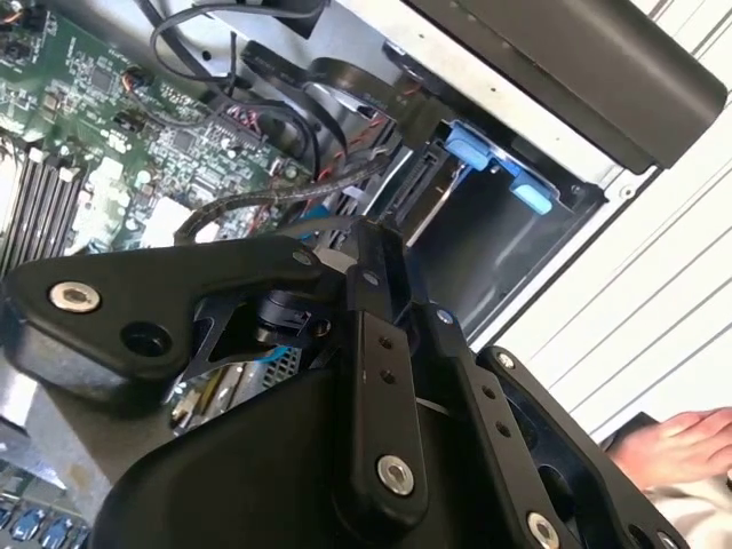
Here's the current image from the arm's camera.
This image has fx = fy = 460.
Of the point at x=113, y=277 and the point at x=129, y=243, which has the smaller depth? The point at x=113, y=277
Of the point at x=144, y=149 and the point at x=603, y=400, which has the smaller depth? The point at x=144, y=149
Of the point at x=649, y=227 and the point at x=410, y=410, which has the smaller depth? The point at x=410, y=410
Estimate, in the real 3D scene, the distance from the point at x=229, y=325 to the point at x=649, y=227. 34 centimeters
